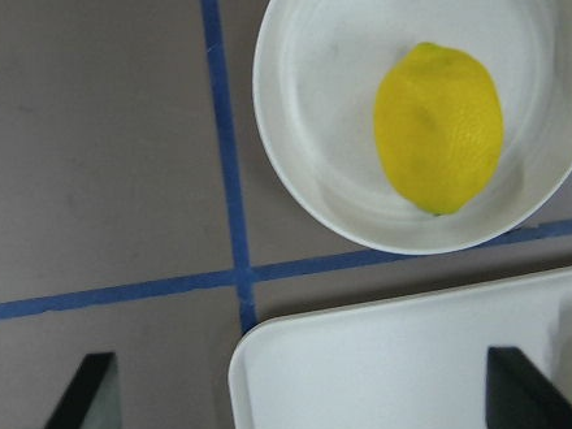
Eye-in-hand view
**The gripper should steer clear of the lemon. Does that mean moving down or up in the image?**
down

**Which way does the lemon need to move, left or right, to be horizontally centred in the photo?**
left

